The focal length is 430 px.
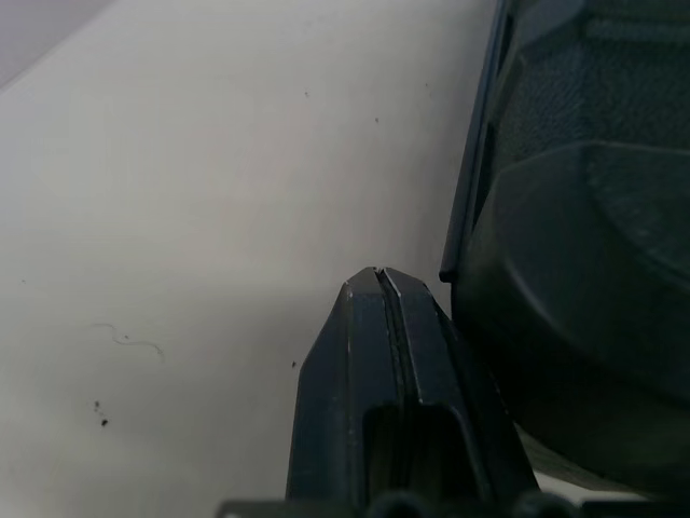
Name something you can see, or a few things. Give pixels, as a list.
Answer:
- case wall (581, 248)

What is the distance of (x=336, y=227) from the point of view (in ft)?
0.429

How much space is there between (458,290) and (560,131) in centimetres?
3.1

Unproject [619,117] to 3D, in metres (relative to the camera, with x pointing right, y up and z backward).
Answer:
(0.043, 0.023, -0.066)

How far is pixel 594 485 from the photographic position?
0.221ft

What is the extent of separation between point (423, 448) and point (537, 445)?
0.074 ft

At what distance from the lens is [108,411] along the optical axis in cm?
10.6

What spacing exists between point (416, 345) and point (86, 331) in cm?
9.6

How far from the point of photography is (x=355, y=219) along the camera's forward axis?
13.2cm

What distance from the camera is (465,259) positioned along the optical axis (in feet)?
0.260

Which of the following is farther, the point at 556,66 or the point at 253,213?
the point at 253,213

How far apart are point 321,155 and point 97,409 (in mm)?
101

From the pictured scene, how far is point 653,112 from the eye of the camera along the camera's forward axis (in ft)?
0.215

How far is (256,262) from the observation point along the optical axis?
0.409 ft

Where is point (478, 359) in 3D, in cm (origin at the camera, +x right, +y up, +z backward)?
(2.1, -1.6, -6.7)

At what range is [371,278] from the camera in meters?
0.083

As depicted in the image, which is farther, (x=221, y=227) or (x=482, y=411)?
(x=221, y=227)
